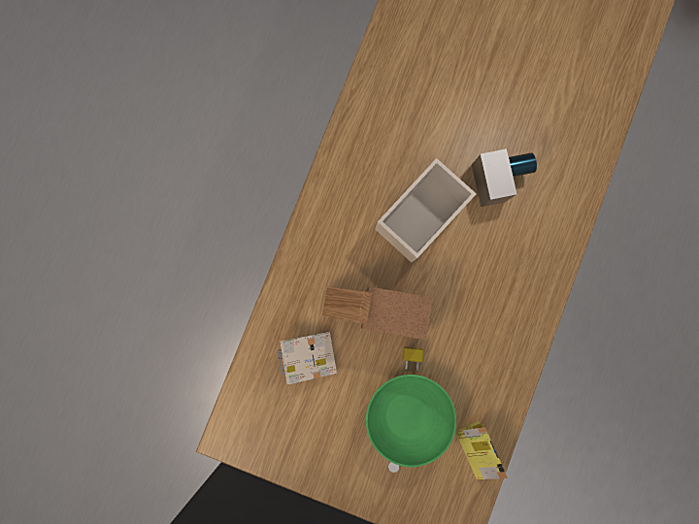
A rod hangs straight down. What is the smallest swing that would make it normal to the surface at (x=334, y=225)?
About 0 deg.
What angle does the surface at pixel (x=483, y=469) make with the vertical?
About 40 deg.
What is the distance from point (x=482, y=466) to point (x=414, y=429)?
About 0.13 meters.
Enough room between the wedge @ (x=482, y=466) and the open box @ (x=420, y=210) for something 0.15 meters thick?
Yes.
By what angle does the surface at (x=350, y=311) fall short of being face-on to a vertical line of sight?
About 55 deg.
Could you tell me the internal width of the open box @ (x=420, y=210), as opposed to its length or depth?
About 0.08 meters.
